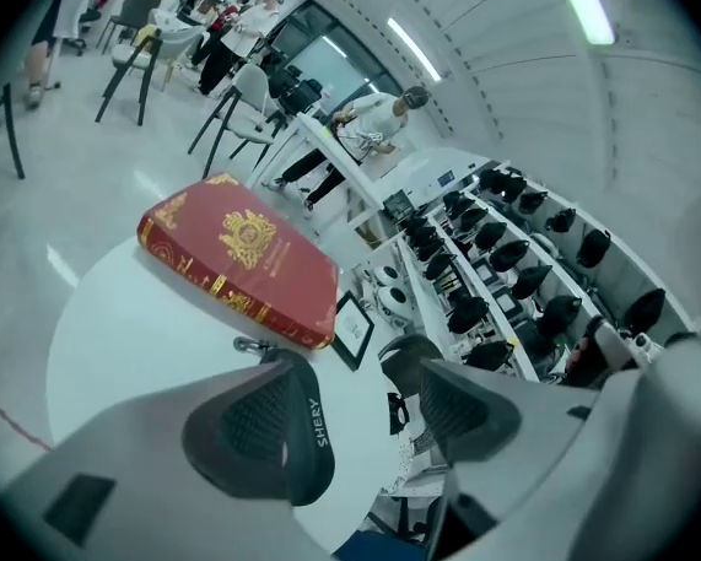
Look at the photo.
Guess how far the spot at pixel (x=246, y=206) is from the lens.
Along the camera's viewing axis, the spot at pixel (x=246, y=206) is 25.6 centimeters out.
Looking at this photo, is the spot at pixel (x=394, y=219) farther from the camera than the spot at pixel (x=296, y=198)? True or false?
True
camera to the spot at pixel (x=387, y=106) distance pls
The distance between the lens and the spot at pixel (x=387, y=106) is 122.5 centimeters.
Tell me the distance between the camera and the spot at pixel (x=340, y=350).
From the lens, the spot at pixel (x=340, y=350) is about 32.7 centimeters away.
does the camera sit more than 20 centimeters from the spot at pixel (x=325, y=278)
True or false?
True
